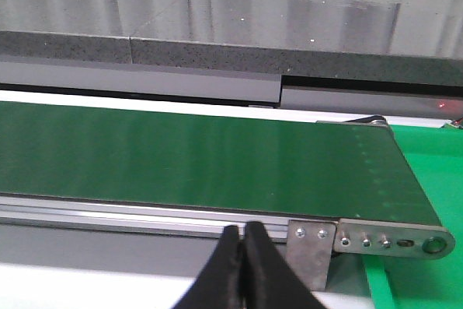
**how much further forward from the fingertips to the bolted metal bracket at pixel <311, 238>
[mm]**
The bolted metal bracket at pixel <311, 238> is 137 millimeters ahead.

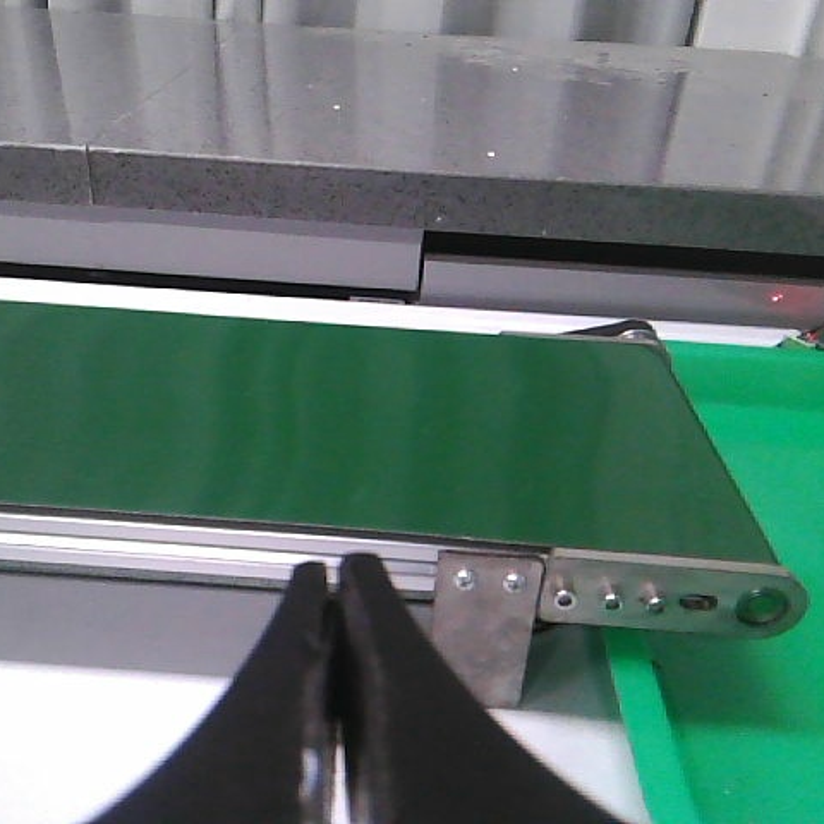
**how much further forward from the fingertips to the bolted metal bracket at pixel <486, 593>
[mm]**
The bolted metal bracket at pixel <486, 593> is 137 millimeters ahead.

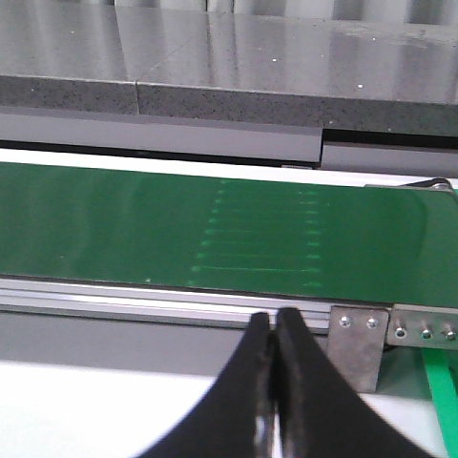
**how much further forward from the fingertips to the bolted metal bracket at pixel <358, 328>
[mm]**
The bolted metal bracket at pixel <358, 328> is 138 millimeters ahead.

